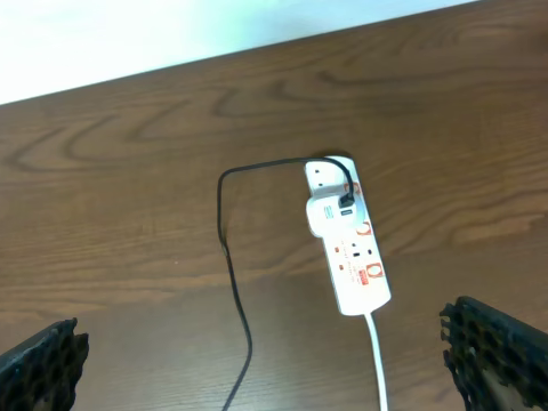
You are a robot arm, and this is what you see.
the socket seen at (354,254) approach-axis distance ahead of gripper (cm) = 32.6
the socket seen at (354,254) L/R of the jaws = right
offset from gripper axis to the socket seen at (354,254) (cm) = right by 13.0 and down by 17.9
